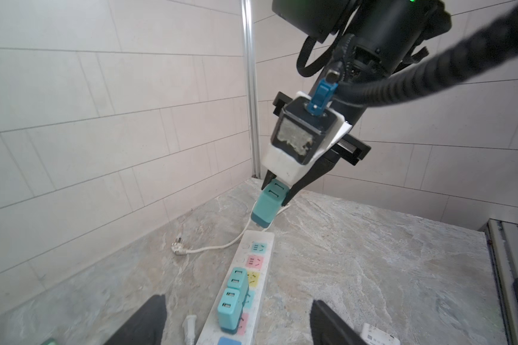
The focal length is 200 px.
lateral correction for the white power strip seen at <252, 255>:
right
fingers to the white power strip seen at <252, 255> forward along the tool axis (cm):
26.0
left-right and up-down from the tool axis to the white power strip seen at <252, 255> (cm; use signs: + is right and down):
(2.8, 23.3)
